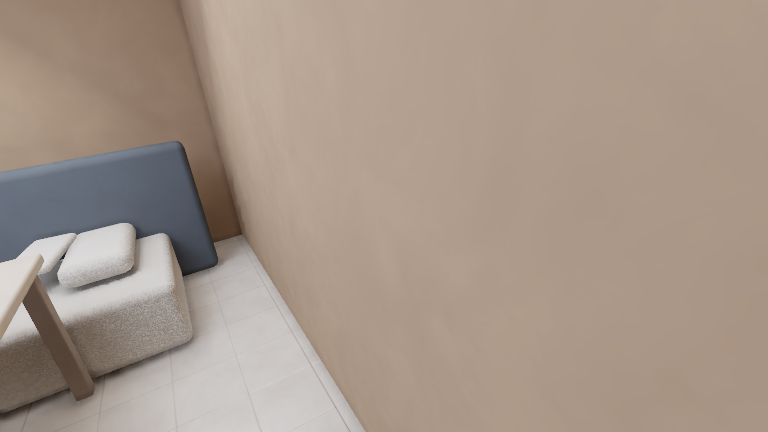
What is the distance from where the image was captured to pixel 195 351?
2.080m

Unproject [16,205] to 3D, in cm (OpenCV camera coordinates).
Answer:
(-211.3, -6.0, 225.3)

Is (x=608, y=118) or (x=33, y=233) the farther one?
(x=33, y=233)

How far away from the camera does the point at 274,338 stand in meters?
2.110

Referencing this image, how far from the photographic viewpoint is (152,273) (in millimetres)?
2132

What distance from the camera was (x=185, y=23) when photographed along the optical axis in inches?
110.77

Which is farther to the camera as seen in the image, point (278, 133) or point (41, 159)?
point (41, 159)

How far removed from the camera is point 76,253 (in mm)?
2141

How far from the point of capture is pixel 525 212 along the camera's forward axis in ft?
1.583

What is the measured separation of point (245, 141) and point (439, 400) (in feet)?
5.425

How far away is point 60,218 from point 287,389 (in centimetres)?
180.9

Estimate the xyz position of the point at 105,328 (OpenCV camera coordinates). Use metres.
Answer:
(-1.351, 0.546, 1.902)

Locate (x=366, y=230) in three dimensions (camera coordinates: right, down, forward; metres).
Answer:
(-0.042, 0.035, 0.945)

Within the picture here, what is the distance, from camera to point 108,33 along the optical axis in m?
2.630

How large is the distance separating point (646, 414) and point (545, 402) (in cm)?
15.4

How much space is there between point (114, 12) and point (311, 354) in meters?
2.587

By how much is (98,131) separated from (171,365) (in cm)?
180.6

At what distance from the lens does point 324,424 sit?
5.186 feet

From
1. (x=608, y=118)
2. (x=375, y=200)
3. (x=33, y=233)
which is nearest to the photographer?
(x=608, y=118)

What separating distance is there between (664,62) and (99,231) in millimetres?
2904

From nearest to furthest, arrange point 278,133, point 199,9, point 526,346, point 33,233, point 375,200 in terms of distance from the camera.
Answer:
1. point 526,346
2. point 375,200
3. point 278,133
4. point 199,9
5. point 33,233

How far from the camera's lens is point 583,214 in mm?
412
